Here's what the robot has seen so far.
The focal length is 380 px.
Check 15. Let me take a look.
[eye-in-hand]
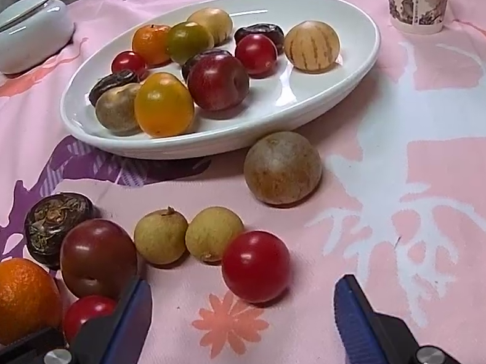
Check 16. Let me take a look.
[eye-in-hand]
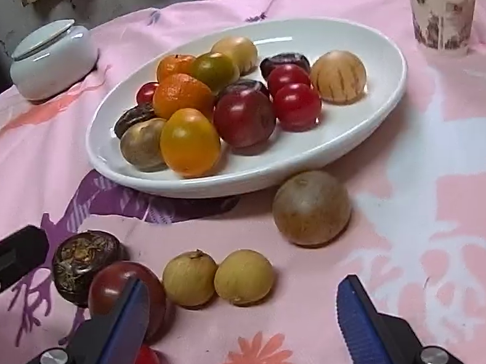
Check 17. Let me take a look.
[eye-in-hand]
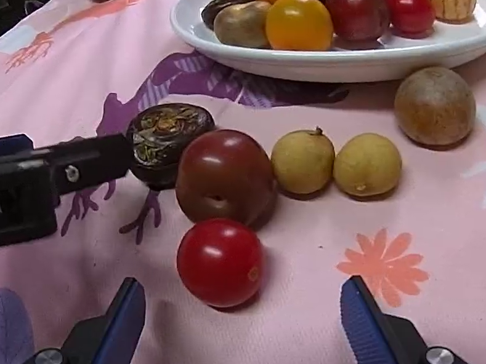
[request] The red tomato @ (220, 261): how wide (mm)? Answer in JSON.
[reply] {"answer_mm": 30}
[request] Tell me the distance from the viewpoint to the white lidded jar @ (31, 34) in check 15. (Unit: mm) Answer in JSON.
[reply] {"answer_mm": 424}
